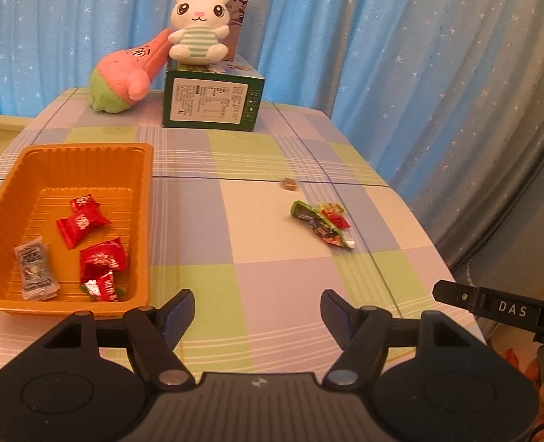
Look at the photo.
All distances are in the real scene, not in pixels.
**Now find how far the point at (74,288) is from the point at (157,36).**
594mm

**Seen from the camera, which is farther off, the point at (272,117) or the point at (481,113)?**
the point at (481,113)

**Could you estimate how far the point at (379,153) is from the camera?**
1004mm

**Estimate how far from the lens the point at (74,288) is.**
264mm

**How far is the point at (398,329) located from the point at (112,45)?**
1037mm

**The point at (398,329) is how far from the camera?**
87mm

